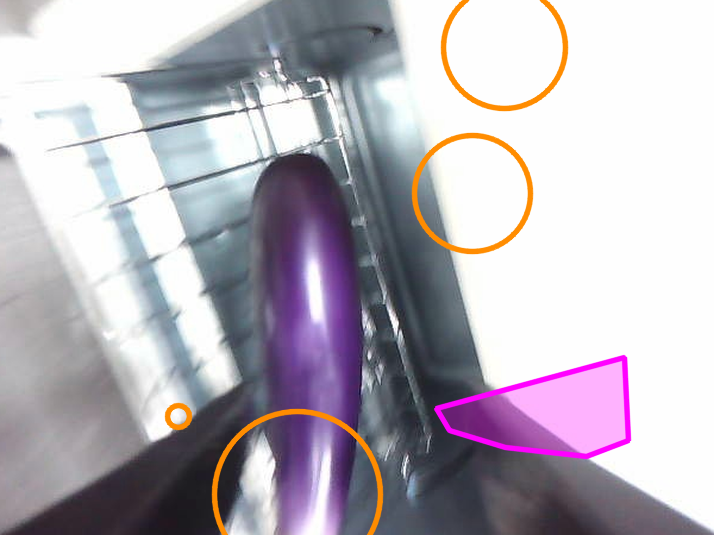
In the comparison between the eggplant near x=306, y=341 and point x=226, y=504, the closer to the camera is point x=226, y=504.
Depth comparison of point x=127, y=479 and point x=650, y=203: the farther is point x=650, y=203.
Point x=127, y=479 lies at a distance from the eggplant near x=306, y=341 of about 14 cm.
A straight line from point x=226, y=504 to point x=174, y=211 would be 17 cm long.
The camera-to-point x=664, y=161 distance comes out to 14 cm.
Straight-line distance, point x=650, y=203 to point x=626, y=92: 3 cm.
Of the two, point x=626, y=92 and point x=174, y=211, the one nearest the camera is point x=626, y=92.
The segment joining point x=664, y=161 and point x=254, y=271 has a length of 16 cm.
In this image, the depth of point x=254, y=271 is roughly 23 cm.
